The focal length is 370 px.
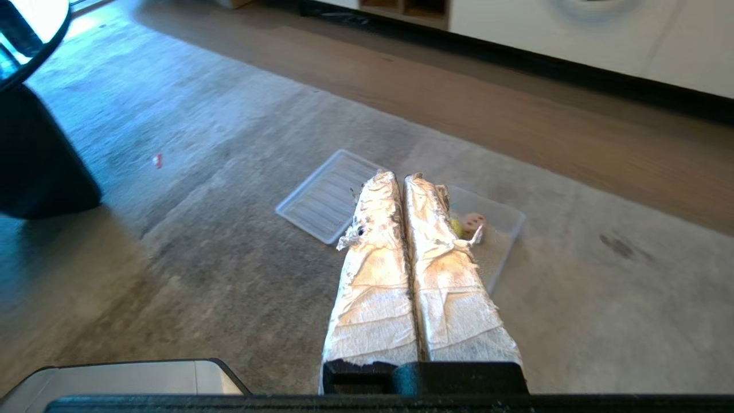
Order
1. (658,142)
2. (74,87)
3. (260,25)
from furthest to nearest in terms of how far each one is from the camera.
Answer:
(260,25), (74,87), (658,142)

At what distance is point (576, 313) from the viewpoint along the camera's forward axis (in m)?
0.741

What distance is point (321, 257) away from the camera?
864 mm

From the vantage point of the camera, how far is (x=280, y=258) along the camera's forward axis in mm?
869

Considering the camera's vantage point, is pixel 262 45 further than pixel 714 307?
Yes

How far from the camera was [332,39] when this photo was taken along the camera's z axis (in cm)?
151.8

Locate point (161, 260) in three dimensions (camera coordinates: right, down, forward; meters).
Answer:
(-0.495, 0.122, 0.887)

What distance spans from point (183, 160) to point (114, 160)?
22.7cm

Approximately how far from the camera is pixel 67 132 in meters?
1.225

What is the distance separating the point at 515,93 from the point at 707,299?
0.763m

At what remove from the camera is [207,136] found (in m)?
1.172

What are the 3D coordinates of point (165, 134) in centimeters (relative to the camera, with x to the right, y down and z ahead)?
(-65.7, -24.7, 119.6)

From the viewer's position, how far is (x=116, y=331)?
785 mm

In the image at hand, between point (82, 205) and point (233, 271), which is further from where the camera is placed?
point (82, 205)

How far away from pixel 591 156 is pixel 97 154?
1483mm

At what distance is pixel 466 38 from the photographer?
1389 mm

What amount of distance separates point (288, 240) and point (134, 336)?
1.234 ft

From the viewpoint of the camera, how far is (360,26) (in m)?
1.582

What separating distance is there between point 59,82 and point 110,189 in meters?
0.777

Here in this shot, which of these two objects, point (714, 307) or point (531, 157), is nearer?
point (714, 307)

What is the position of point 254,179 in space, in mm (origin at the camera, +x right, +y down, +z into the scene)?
(-317, -85, 1036)

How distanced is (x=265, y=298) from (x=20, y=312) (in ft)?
1.824

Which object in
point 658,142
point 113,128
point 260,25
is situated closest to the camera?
point 658,142
